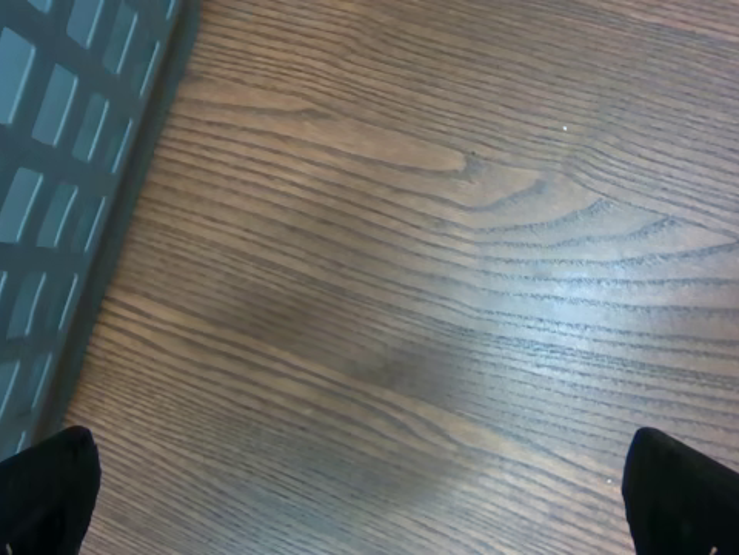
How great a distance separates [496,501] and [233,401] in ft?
0.45

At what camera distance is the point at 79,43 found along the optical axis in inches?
6.69

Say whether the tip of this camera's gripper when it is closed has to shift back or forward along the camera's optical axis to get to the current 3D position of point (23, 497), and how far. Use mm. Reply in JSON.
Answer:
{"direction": "back", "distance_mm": 24}

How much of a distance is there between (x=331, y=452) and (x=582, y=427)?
4.79 inches

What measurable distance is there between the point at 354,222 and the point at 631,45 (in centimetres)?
16.3

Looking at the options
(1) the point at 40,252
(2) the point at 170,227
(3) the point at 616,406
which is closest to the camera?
(1) the point at 40,252

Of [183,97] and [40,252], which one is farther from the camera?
[183,97]

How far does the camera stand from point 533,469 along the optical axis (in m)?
0.24

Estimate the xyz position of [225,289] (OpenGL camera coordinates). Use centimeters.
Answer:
(-7.5, -0.6, -25.6)

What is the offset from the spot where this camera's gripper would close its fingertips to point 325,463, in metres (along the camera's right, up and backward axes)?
(-0.018, -0.058, -0.152)

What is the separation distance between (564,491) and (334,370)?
12.4 centimetres

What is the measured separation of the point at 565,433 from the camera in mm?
241

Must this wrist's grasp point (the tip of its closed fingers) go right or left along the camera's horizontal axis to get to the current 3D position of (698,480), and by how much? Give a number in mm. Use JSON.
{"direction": "right", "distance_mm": 52}

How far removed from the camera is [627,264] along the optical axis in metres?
0.24

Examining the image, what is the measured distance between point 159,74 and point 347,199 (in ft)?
0.36

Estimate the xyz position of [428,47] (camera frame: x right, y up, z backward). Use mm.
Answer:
(30, 118, -257)

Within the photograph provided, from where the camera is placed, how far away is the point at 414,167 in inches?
9.98

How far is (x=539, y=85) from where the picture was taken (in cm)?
25.2

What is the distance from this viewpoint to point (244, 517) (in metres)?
0.25

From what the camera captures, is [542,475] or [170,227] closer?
[542,475]

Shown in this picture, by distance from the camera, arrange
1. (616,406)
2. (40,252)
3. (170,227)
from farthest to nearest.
(170,227)
(616,406)
(40,252)

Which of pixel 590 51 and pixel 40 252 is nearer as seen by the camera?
pixel 40 252

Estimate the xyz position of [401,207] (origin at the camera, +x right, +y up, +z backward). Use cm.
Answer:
(1.6, 3.5, -25.3)

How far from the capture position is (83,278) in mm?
222

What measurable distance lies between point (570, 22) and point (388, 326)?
0.18m

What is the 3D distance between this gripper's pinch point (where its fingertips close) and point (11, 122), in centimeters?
14.6

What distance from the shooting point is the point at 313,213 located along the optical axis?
0.839 feet
